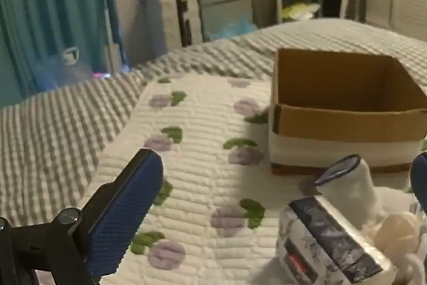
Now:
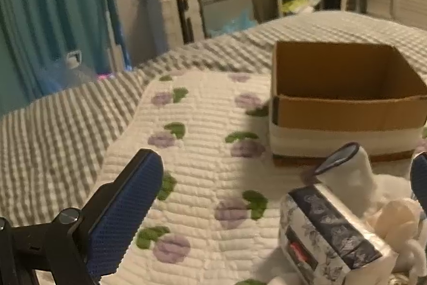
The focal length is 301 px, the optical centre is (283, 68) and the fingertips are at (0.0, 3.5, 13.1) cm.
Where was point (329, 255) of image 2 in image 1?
[329, 269]
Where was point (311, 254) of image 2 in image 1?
[311, 267]
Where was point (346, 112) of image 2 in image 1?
[347, 123]
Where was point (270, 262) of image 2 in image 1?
[267, 273]
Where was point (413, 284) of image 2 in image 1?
out of view
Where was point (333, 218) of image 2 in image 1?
[333, 231]
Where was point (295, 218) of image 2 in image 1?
[294, 230]
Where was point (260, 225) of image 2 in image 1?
[257, 234]
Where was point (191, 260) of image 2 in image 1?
[186, 268]
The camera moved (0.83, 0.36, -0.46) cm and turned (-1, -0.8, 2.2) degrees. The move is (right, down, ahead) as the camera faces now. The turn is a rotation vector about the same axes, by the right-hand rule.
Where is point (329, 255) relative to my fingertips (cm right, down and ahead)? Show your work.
Match in image 1: (329, 269)
Lens distortion: too large to triangulate
Estimated depth ~ 20.0 cm
Right of the camera ~ 3.6 cm
Down from the camera ~ 14.7 cm
From the fingertips = (right, down, depth) - fingertips = (3.6, 14.7, 20.0) - (0.0, 3.5, 13.1) = (3.6, 11.2, 6.9) cm
Between the fingers? no
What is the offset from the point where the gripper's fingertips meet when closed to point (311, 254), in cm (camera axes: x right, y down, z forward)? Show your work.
Match in image 1: (311, 267)
Lens distortion: too large to triangulate
Estimated depth ~ 21.5 cm
Right of the camera ~ 2.3 cm
Down from the camera ~ 15.5 cm
From the fingertips = (right, down, depth) - fingertips = (2.3, 15.5, 21.5) - (0.0, 3.5, 13.1) = (2.3, 12.0, 8.4) cm
Between the fingers? no
